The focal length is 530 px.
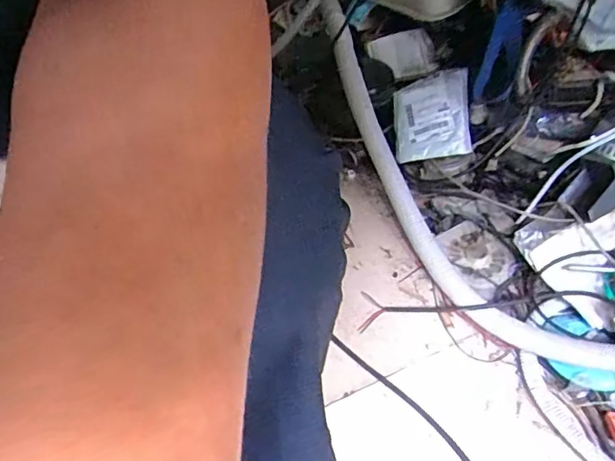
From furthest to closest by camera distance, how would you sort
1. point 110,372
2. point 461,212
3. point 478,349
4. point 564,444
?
point 461,212
point 478,349
point 564,444
point 110,372

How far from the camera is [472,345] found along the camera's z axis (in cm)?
74.6

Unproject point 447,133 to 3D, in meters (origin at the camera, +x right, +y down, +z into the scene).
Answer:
(0.224, -0.155, 0.856)

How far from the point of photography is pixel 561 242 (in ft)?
2.48

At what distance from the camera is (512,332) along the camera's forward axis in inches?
28.61

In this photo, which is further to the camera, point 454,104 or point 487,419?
point 454,104

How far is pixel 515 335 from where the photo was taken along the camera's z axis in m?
0.72

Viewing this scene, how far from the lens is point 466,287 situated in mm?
793

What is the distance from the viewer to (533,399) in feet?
2.26

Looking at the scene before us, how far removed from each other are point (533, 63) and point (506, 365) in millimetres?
435

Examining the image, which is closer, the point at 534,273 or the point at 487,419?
the point at 487,419

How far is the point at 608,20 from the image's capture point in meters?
0.78

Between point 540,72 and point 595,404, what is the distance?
0.47m

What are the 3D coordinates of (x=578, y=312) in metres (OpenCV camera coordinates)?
(0.376, 0.114, 0.740)

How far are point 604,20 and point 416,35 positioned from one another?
0.937ft

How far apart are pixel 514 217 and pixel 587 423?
0.30 meters

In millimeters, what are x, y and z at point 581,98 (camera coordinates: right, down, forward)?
(433, -209, 843)

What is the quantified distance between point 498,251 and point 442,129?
213mm

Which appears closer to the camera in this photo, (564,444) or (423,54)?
(564,444)

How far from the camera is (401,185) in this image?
0.85m

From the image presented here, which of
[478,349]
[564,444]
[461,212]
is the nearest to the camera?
[564,444]

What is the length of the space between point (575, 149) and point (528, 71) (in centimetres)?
13.6

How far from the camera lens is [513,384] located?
707 mm
